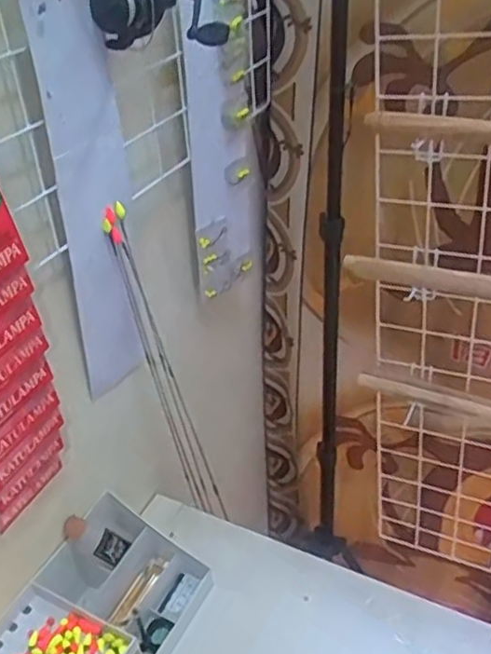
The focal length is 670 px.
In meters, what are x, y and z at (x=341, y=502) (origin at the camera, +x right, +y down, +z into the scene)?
(0.181, 0.334, 1.279)

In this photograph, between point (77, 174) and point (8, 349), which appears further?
point (77, 174)

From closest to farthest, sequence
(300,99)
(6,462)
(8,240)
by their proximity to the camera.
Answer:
(8,240), (6,462), (300,99)

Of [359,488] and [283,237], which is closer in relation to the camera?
[283,237]

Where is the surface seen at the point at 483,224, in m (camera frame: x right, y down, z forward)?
(0.263, -0.114, 0.768)

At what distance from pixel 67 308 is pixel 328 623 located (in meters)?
0.454

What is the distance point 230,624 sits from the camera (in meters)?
0.751

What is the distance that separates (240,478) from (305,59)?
2.506 feet

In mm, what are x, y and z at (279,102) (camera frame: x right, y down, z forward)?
(45, -303, 912)

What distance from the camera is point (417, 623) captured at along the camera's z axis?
0.747 metres

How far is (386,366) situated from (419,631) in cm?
33.0

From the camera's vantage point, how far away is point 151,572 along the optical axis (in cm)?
81.3

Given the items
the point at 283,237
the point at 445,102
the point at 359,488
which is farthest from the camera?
the point at 359,488

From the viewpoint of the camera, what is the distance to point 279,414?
4.016ft

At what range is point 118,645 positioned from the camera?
2.150 feet

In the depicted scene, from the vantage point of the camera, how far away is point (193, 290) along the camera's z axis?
2.988 feet

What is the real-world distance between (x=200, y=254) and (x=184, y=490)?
0.315 meters

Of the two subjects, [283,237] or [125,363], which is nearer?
[125,363]

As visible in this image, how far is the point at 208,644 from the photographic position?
73.6 cm

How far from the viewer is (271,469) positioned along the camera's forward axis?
1296 mm

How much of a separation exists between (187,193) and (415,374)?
1.252 feet

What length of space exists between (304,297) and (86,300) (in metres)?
0.443

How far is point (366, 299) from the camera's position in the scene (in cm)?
98.4
